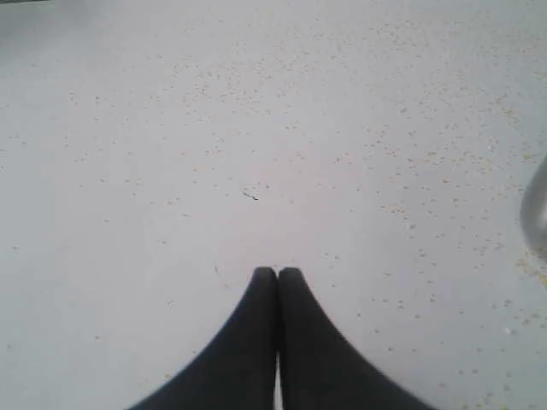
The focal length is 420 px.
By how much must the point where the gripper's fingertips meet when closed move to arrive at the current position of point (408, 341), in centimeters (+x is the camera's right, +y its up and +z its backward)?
(7.6, -5.7, -12.3)

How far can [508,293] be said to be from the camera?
0.855 feet

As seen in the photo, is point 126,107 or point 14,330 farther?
point 126,107

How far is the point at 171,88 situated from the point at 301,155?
0.18 meters

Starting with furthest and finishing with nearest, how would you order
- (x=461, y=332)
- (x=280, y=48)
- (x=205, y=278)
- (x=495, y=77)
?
(x=280, y=48), (x=495, y=77), (x=205, y=278), (x=461, y=332)

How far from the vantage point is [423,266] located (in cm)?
27.8

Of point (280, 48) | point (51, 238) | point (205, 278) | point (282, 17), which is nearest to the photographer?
point (205, 278)

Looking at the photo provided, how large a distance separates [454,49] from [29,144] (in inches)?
17.72

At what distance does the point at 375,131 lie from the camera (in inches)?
15.01

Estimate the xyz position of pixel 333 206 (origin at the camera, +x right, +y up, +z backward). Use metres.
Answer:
(0.047, -0.015, -0.320)

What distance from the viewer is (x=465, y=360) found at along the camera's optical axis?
0.766 feet

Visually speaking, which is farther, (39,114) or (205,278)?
(39,114)

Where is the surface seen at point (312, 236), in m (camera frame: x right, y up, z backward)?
(0.029, -0.036, -0.301)

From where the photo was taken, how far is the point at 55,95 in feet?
1.51

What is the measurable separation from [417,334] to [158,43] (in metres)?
0.45

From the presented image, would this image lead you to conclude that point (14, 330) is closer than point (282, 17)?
Yes

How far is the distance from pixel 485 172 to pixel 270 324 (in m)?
0.30

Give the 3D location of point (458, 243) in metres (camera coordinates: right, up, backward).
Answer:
(0.127, -0.039, -0.289)

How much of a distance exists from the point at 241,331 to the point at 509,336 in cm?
22.0

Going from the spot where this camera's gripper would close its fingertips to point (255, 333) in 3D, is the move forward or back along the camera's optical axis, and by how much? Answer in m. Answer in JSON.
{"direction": "back", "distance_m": 0.038}

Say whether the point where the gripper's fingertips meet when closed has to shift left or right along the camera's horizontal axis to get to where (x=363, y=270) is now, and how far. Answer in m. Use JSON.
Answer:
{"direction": "right", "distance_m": 0.058}

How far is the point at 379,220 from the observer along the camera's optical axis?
307 millimetres

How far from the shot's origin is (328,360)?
2.86 inches

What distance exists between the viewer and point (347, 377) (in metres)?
0.07

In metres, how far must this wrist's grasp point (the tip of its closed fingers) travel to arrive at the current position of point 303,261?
0.17

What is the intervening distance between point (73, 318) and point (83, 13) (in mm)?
513

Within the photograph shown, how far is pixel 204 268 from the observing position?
0.29 m
